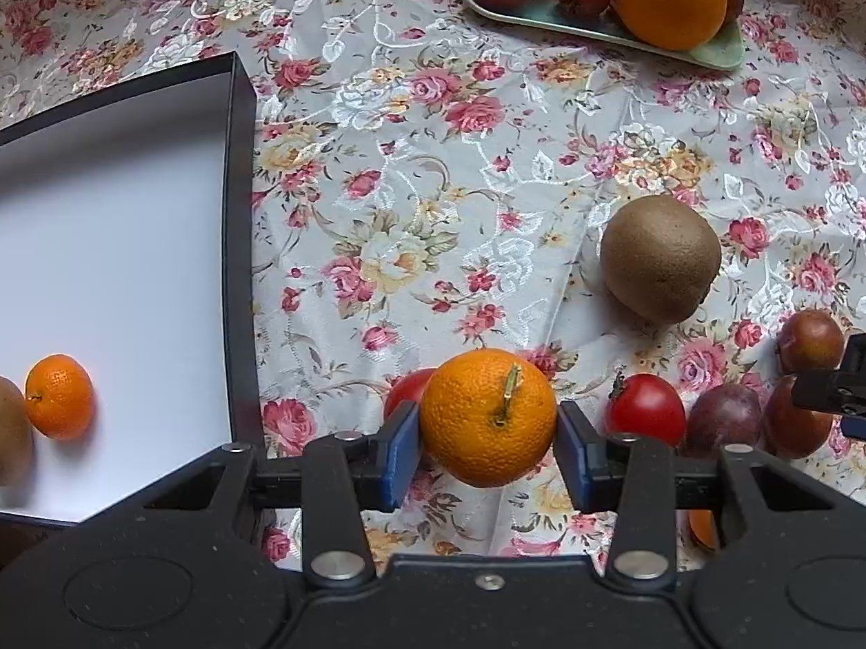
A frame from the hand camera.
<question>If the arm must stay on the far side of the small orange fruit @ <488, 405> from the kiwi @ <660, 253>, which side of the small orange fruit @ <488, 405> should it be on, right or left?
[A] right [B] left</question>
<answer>[B]</answer>
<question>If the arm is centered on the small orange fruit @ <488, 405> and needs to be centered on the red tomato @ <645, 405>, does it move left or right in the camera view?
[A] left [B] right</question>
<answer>[B]</answer>
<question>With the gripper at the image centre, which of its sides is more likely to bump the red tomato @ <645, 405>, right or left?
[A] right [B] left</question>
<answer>[A]</answer>
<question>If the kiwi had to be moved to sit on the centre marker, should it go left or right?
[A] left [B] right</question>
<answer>[A]</answer>
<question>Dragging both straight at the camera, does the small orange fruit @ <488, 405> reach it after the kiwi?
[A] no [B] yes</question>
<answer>[A]</answer>
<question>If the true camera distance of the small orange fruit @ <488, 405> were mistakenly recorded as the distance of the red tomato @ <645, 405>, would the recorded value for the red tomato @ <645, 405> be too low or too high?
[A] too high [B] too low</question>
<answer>[B]</answer>
